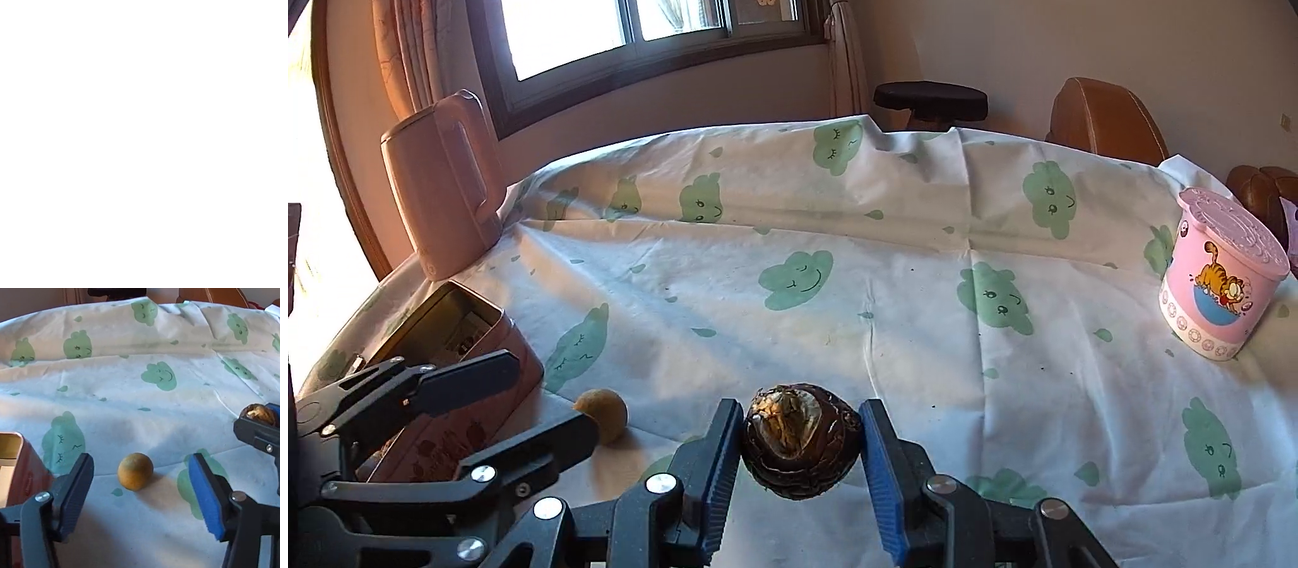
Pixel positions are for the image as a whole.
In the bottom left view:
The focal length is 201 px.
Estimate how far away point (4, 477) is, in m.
0.14
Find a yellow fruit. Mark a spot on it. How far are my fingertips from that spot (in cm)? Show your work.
Where the fingertips would meet: at (140, 458), depth ≈ 13.1 cm
Yellow fruit: at (135, 471), depth ≈ 13.6 cm
Ahead = object depth - fingertip depth = 13.6 - 13.1 = 0.5 cm
Right of the fingertips ≈ -0.3 cm
Down from the fingertips ≈ 1.1 cm
Straight-line distance = √(ahead² + right² + down²) = √(0.5² + (-0.3)² + 1.1²) = 1.2 cm
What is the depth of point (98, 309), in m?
0.30
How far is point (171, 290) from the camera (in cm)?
204.4
